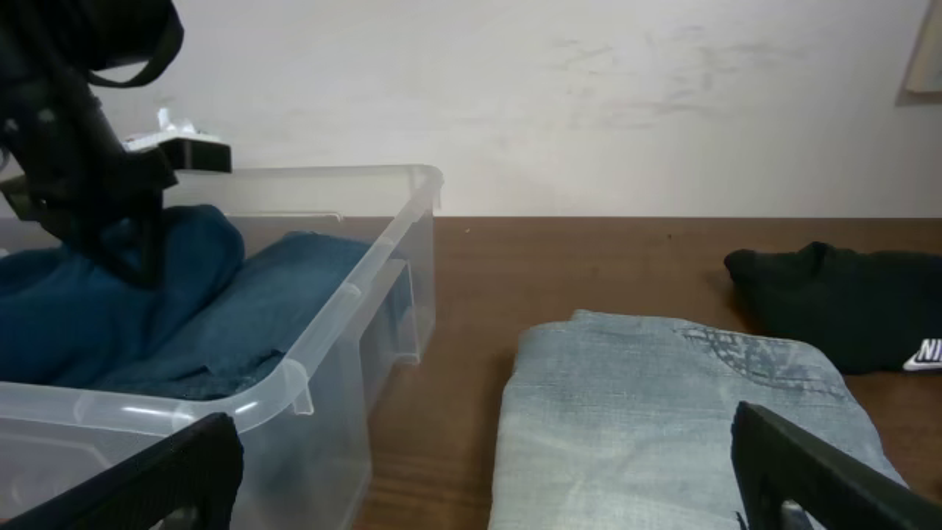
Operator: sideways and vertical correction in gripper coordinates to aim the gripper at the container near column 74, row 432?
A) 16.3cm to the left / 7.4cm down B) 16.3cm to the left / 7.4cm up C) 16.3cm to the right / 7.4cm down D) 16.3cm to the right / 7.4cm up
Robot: A) 16.3cm to the left / 7.4cm down
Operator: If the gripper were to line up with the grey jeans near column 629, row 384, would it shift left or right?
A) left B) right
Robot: B) right
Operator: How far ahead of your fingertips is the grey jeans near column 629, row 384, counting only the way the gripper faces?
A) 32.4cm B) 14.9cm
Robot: B) 14.9cm
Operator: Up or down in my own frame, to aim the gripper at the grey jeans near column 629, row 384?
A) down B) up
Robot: A) down
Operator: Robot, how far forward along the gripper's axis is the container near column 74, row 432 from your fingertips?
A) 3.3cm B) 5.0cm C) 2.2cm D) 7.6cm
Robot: D) 7.6cm
